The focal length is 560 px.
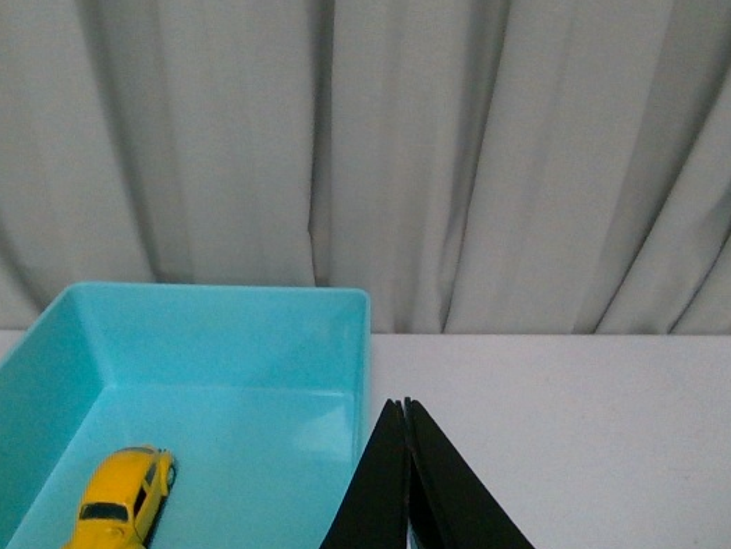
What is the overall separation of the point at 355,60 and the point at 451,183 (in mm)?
131

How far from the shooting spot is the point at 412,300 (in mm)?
533

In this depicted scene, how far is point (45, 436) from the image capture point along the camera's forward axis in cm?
38.4

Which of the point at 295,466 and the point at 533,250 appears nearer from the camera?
the point at 295,466

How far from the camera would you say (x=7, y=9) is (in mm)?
376

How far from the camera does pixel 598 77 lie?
41.5 centimetres

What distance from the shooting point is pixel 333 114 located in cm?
41.5

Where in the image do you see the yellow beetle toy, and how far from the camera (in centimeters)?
(117, 524), 32.0 centimeters

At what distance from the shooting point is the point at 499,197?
1.521 ft

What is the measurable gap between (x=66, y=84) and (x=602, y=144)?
410 millimetres

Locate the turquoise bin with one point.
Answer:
(227,311)

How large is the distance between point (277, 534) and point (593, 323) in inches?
14.75

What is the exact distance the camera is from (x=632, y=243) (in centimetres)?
51.4

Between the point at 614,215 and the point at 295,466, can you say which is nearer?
the point at 295,466

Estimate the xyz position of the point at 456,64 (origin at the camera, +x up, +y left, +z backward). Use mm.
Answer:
(153, -66, -412)

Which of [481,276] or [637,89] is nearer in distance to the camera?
[637,89]

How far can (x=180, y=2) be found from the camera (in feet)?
1.219

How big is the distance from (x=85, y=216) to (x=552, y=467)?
0.428 m

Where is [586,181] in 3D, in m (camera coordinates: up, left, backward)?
(0.076, -0.181, -0.463)
